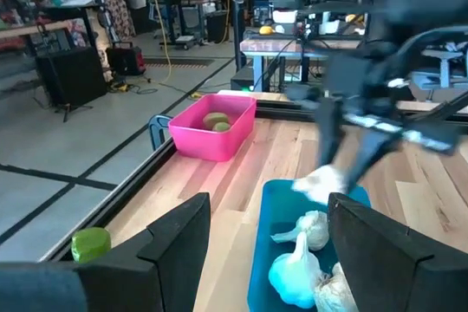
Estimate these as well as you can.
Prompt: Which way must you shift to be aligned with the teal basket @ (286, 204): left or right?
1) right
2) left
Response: 1)

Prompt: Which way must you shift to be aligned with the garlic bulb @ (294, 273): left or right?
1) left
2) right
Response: 2)

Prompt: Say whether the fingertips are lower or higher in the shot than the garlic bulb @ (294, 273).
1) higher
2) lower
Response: 1)

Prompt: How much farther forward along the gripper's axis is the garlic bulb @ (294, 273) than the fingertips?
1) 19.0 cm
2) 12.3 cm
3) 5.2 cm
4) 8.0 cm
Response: 2)

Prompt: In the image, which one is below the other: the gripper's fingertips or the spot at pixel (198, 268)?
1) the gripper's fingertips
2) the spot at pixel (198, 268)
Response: 2)

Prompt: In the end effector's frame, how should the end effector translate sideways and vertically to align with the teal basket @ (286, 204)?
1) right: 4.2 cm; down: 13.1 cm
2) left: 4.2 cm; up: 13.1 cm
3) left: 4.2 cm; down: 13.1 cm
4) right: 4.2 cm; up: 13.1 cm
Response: 1)

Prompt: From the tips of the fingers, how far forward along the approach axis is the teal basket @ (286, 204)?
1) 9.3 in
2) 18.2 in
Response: 1)

